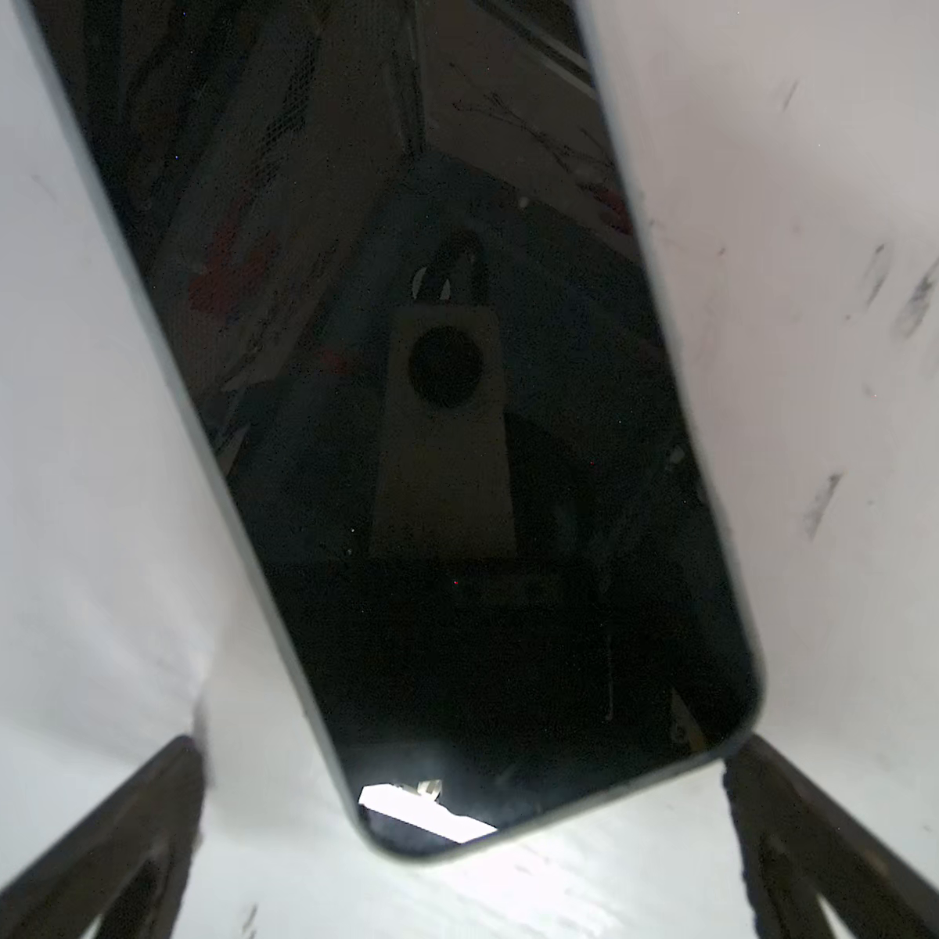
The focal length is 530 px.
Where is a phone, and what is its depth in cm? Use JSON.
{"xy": [357, 161], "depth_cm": 8.4}
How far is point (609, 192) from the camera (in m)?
0.087
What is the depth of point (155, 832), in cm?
8.1
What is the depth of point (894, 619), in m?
0.099
